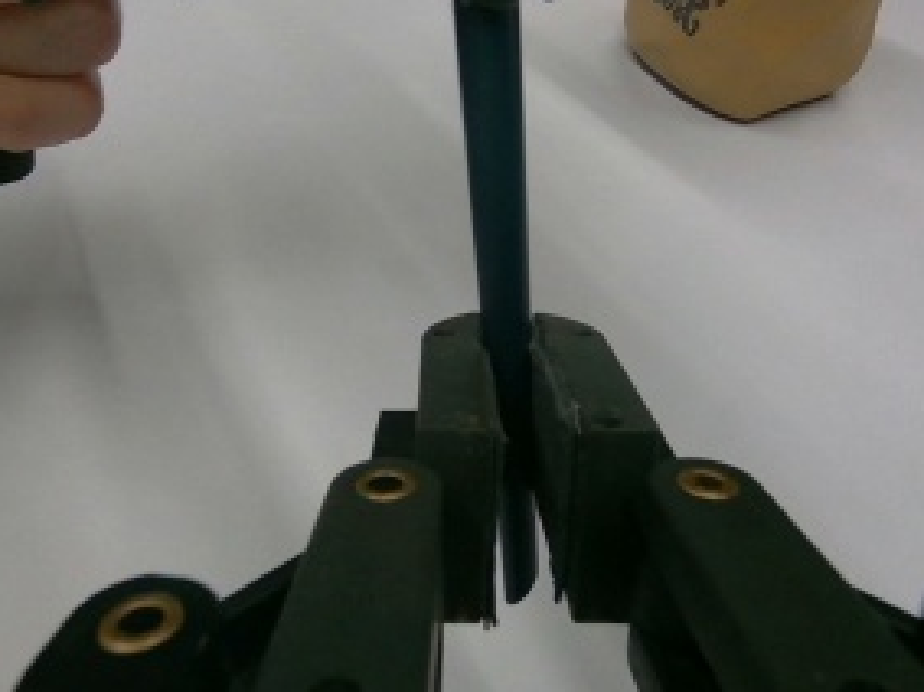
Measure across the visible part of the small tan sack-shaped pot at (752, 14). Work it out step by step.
Actual size ≈ 7.7 cm
Edge pixels: (628, 31), (873, 31)
Size in pixels = 873 - 628 = 245 px
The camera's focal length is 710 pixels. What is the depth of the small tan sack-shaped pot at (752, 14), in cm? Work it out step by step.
Distance from the camera = focal length × actual size / size in pixels = 710 × 7.7 / 245 = 22.3 cm
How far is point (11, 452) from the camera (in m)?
0.162
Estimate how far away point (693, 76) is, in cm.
23.7
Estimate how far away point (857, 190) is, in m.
0.214
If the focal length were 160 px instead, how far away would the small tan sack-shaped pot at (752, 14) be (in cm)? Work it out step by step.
Distance from the camera = focal length × actual size / size in pixels = 160 × 7.7 / 245 = 5.0 cm
